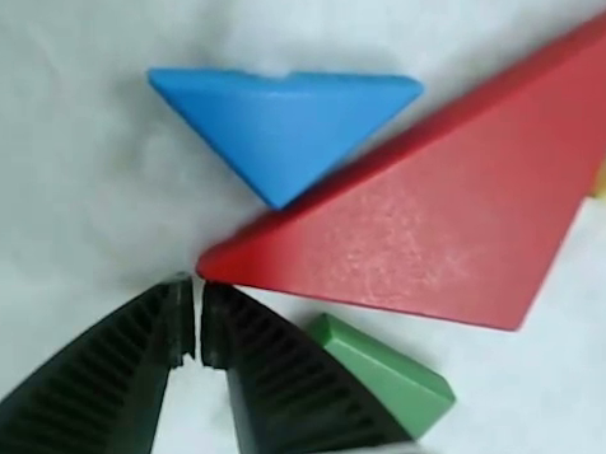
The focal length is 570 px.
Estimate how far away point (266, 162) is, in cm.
10.4
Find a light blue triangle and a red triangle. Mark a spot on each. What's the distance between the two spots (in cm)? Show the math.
Light blue triangle: pixel (285, 123), depth: about 10.1 cm
Red triangle: pixel (432, 225), depth: about 11.1 cm
Offset in the image plane: about 3.4 cm
Depth offset = 11.1 - 10.1 = 1.0 cm
Straight-line distance = sqrt(offset in the image plane^2 + depth offset^2) = sqrt(3.4^2 + 1.0^2) = 3.5 cm
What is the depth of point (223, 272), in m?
0.115
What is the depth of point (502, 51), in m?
0.107
